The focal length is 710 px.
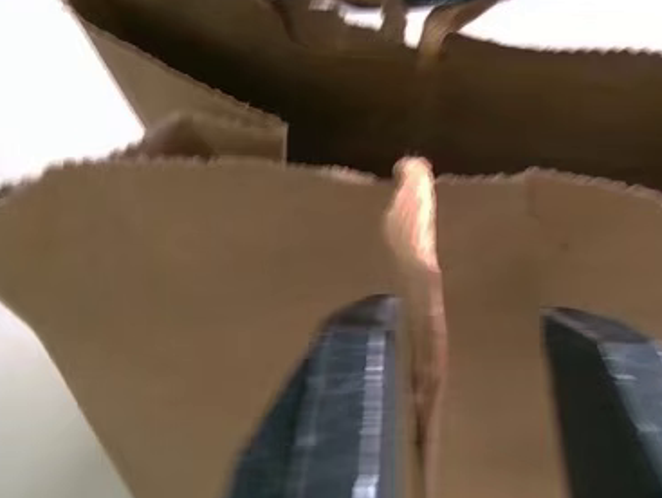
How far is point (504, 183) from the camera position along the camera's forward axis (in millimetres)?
96

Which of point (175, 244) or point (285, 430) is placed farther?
point (175, 244)

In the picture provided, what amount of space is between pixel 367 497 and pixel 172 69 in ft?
0.31

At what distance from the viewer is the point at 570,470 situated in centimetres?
8.2

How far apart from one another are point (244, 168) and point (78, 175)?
0.092 feet

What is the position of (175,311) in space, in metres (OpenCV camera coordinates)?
(-0.026, 0.010, 0.124)

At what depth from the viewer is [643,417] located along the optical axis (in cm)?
6.6

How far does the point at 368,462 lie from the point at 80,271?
7.8cm

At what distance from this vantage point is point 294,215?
4.09 inches

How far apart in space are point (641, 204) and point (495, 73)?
0.04 m

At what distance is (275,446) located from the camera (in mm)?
66

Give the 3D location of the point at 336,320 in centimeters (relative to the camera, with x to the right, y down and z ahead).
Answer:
(0.1, 0.8, 8.3)

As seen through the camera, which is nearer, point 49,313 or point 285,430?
point 285,430

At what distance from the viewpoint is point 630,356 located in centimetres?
7.3

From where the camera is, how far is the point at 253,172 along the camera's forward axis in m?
0.10

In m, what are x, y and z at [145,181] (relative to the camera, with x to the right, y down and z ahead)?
(-0.027, -0.010, 0.108)

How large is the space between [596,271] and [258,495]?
0.204 feet

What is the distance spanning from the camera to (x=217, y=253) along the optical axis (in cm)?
11.3

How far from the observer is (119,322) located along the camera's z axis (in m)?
0.13
